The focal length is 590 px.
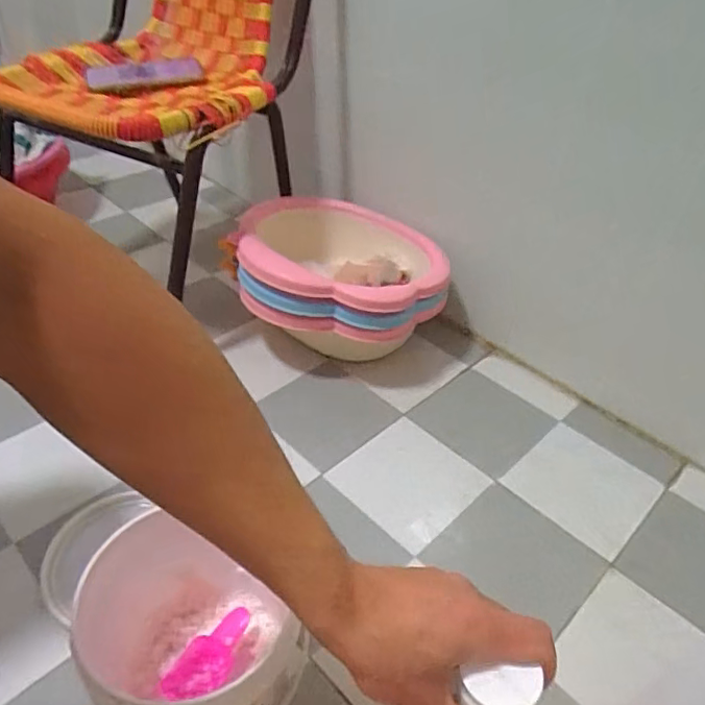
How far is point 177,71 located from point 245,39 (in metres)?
0.116

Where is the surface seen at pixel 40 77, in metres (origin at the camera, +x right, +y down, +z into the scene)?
(-0.414, -0.364, 0.776)

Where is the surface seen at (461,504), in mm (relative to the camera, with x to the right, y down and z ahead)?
(131, 182, 703)

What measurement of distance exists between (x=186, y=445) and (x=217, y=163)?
41.12 inches

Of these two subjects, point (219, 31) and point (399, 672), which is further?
point (219, 31)

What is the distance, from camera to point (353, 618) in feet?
1.061

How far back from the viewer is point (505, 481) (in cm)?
72.8

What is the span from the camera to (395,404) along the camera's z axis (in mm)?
812

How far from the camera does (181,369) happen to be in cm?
28.8

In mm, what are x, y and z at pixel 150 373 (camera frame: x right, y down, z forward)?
(-97, 10, 283)

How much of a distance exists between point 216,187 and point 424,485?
2.923ft

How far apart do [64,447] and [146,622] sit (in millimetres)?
279

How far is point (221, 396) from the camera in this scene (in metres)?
0.298

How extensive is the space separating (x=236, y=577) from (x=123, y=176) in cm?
93.9

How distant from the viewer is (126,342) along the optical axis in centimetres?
27.6

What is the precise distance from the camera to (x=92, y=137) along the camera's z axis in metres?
0.719

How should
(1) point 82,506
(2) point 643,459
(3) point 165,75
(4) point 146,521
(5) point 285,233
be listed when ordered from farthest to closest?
(5) point 285,233
(3) point 165,75
(2) point 643,459
(1) point 82,506
(4) point 146,521

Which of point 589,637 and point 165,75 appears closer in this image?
point 589,637

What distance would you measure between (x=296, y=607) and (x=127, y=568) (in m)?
0.239

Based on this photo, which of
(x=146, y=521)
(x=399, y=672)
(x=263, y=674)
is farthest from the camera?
(x=146, y=521)

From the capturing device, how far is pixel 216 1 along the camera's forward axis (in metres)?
0.837

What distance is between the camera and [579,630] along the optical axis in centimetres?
60.1

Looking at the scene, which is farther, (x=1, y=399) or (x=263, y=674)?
(x=1, y=399)
